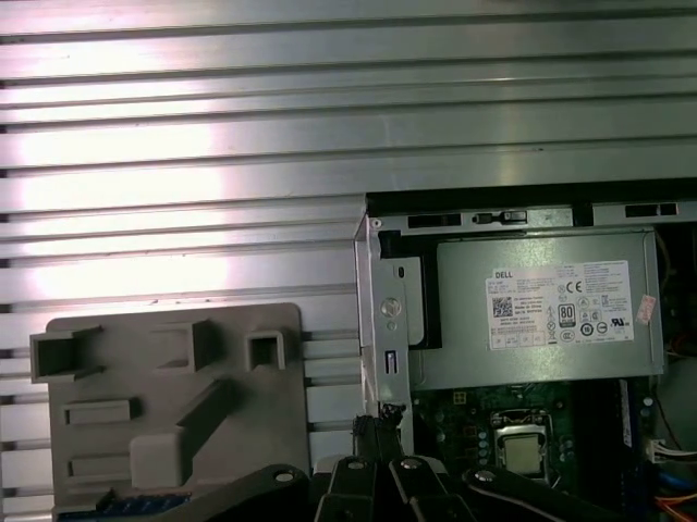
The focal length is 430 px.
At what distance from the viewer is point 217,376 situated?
0.370m

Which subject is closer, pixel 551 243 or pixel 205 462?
pixel 551 243

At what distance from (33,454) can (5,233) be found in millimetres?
195

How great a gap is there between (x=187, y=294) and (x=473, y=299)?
0.258 metres

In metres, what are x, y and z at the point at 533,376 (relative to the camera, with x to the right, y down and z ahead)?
(0.096, 0.058, 0.224)

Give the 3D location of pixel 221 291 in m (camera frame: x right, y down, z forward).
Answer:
(-0.112, 0.023, 0.379)

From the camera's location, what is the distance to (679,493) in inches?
13.05

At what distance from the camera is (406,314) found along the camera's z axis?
0.211 meters

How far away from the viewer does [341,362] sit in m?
0.378

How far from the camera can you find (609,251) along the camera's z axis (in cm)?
22.5

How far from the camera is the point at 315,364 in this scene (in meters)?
0.378

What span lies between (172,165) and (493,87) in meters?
0.298

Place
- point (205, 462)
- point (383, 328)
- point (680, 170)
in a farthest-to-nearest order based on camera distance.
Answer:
1. point (680, 170)
2. point (205, 462)
3. point (383, 328)

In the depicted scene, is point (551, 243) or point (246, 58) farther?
point (246, 58)

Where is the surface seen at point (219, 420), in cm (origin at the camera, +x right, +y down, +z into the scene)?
(-10.1, 12.1, 33.4)

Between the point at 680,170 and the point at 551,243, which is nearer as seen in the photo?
the point at 551,243

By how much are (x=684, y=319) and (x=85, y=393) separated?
1.687 ft

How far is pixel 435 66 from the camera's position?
0.389m

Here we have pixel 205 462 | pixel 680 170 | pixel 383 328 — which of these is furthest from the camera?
pixel 680 170

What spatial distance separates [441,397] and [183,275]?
0.246m

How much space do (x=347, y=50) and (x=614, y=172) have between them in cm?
26.7

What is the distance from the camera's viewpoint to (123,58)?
38.2cm

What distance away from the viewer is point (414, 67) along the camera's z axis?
15.28 inches
